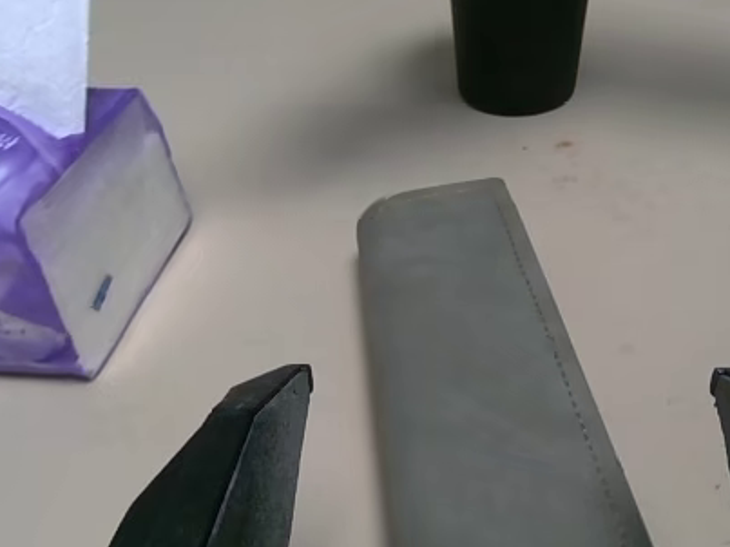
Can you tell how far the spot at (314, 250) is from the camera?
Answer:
Roughly 0.28 metres from the viewpoint.
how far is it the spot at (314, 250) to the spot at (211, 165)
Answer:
About 0.09 metres, straight-line.
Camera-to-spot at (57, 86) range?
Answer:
0.23 metres from the camera.
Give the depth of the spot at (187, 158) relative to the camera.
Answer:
That's 0.34 metres.
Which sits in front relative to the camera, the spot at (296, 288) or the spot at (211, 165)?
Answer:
Going with the spot at (296, 288).
